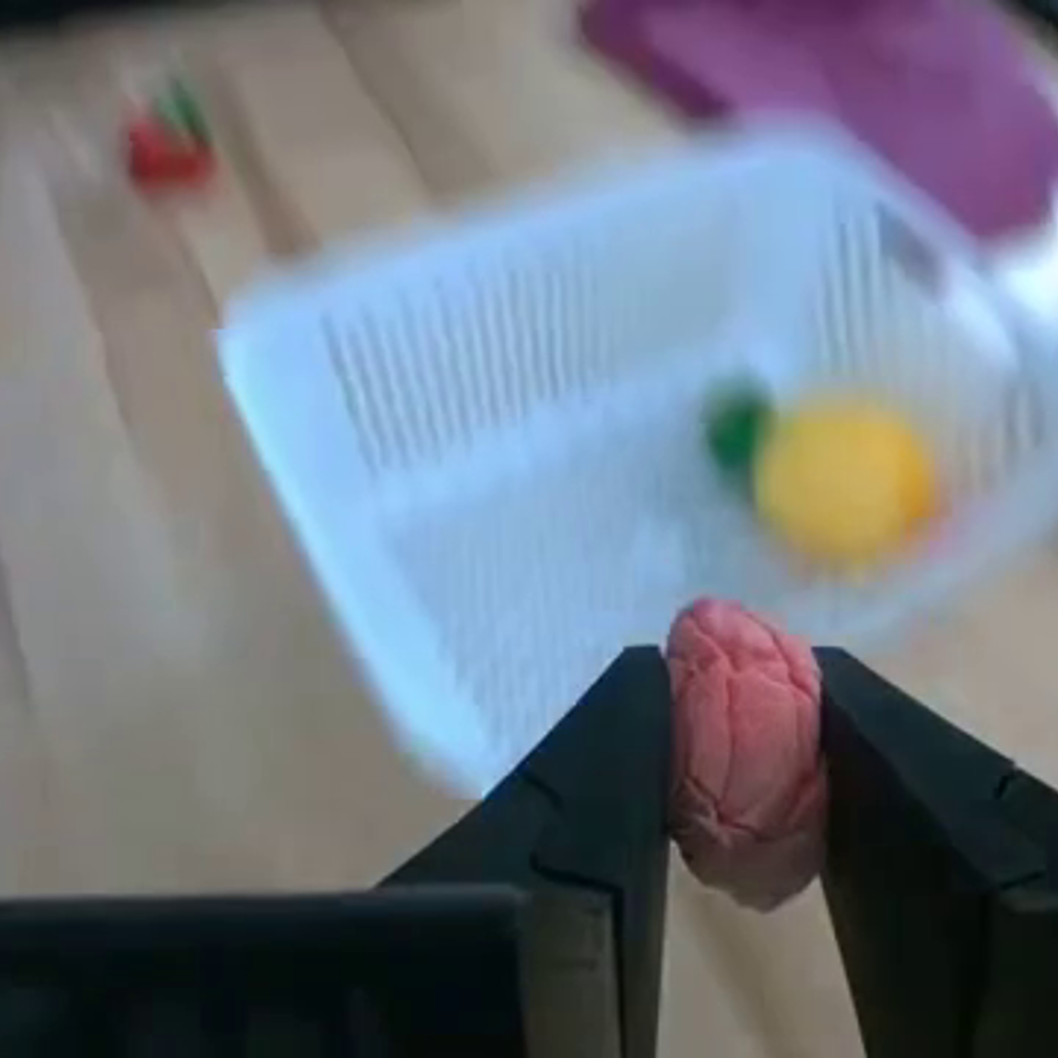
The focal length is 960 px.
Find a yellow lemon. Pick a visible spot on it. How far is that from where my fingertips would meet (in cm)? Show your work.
Where the fingertips would meet: at (758, 690), depth ~ 10.9 cm
Yellow lemon: at (841, 459), depth ~ 29.7 cm
Forward = object depth - fingertip depth = 29.7 - 10.9 = 18.8 cm
Right of the fingertips ~ 4.4 cm
Down from the fingertips ~ -3.9 cm
Straight-line distance = sqrt(forward**2 + right**2 + down**2) = sqrt(18.8**2 + 4.4**2 + (-3.9)**2) = 19.7 cm
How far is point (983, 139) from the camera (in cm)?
40.7
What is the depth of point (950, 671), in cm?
29.3
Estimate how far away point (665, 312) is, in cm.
32.4
